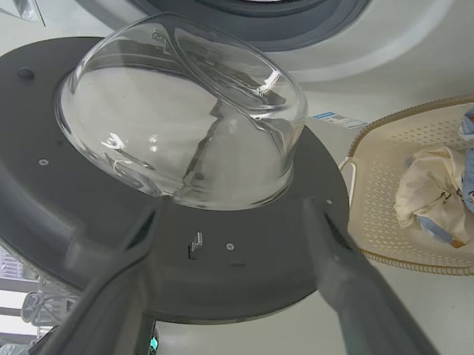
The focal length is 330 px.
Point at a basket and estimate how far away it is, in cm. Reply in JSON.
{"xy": [419, 127], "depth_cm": 49.3}
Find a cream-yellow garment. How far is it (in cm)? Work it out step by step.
Pixel: (428, 198)
Opposite edges: (416, 154), (457, 247)
Apparent size = √((457 - 416)² + (247 - 154)²) = 102 px
Actual size ≈ 13.8 cm
Depth = focal length · actual size / apparent size = 330 · 13.8 / 102 = 44.6 cm
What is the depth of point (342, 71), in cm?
48.5
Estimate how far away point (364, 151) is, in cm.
55.6
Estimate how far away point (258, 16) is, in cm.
46.7
